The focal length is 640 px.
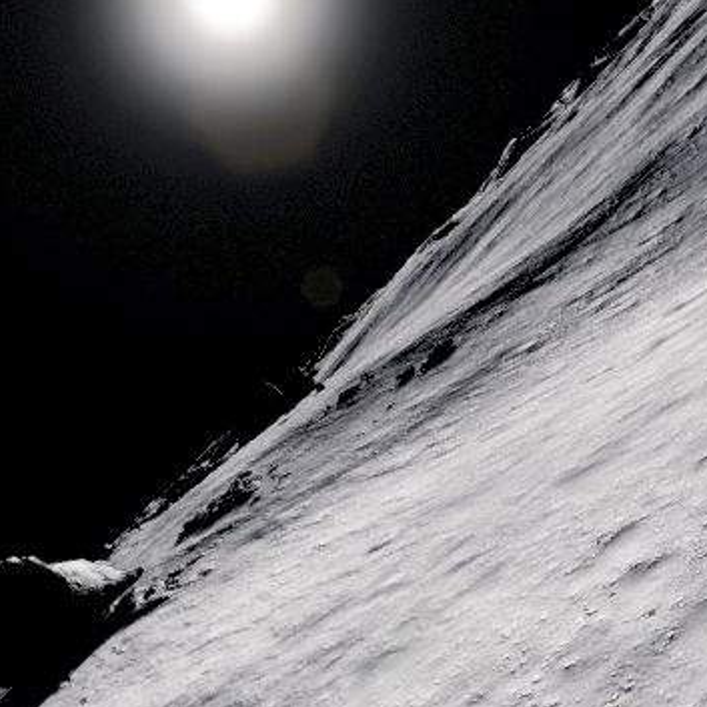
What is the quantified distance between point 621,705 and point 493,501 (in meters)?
7.66

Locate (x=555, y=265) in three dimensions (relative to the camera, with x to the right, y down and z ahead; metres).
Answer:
(12.91, -5.54, 41.18)

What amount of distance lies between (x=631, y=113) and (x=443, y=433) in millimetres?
62704

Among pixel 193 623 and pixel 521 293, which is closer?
pixel 193 623

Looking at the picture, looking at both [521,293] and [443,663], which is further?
[521,293]

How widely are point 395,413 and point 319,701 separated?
26068mm

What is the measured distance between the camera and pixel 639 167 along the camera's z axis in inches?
1805

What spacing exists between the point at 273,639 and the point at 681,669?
10050mm

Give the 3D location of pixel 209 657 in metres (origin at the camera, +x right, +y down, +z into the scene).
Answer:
(-3.38, 7.15, 14.81)

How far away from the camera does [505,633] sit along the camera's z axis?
6.58 m

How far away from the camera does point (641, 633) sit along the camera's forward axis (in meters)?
5.04

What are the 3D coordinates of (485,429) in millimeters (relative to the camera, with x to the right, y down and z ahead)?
(4250, 2491, 20609)

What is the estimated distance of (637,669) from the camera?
15.3 ft

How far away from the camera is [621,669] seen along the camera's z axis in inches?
189

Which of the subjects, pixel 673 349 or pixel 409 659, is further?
pixel 673 349

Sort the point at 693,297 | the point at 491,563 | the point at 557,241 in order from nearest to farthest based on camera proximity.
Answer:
the point at 491,563, the point at 693,297, the point at 557,241

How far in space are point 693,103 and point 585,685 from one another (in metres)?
54.2

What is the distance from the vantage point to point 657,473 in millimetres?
7862

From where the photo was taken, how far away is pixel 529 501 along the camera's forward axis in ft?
34.1

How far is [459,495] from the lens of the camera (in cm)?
1441

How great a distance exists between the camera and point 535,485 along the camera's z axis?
11102mm

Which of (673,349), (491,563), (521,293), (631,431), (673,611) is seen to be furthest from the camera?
(521,293)

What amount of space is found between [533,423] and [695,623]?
39.8 ft
